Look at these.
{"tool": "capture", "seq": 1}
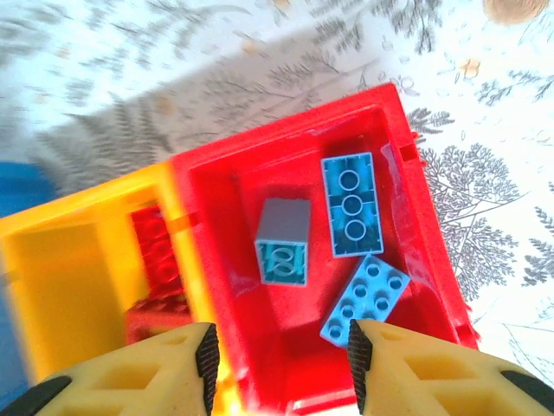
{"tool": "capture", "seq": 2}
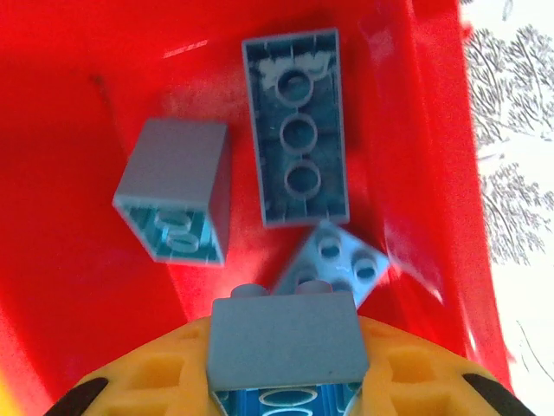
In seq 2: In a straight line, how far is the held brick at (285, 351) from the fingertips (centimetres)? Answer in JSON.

{"value_cm": 2.6}

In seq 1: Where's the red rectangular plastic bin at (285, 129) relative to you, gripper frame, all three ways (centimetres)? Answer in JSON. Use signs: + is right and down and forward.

{"right_cm": 0.3, "down_cm": -3.6, "forward_cm": 9.9}

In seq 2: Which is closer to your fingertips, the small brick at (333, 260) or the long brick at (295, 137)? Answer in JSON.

{"value": "small brick"}

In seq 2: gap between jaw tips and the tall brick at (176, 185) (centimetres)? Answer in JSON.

{"value_cm": 5.9}

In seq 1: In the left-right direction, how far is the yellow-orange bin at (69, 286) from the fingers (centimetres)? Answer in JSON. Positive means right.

{"right_cm": -14.1}

